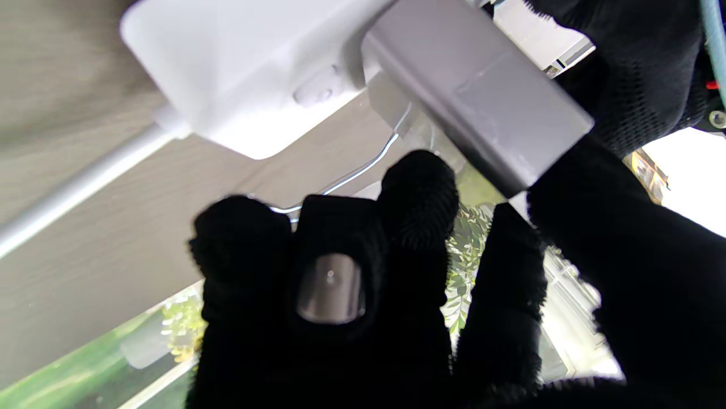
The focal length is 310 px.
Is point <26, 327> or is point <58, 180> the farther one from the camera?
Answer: point <26, 327>
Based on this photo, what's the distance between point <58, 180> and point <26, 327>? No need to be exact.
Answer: approximately 17 cm
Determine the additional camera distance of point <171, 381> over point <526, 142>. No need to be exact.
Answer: approximately 32 cm
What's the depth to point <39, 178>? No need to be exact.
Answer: approximately 10 cm
